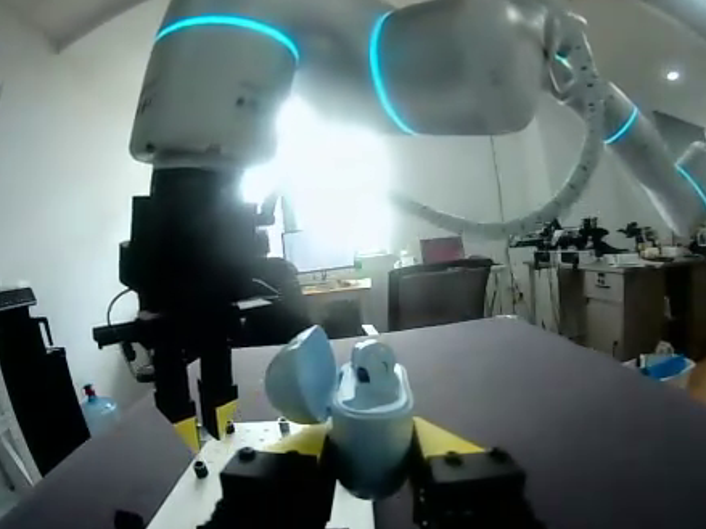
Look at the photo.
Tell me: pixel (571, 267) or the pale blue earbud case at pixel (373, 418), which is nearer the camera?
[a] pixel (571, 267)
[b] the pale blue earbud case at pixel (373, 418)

[b] the pale blue earbud case at pixel (373, 418)

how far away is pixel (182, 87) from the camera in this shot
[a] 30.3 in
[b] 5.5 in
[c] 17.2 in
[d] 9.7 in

[b] 5.5 in

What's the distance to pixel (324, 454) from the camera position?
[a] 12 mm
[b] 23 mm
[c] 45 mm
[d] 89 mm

[d] 89 mm

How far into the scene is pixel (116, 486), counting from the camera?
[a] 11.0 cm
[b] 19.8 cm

[b] 19.8 cm

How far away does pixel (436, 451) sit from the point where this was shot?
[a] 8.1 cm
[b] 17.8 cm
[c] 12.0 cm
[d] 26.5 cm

[a] 8.1 cm

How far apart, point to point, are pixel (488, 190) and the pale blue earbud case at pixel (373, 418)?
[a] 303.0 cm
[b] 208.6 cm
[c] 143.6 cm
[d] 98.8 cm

[a] 303.0 cm

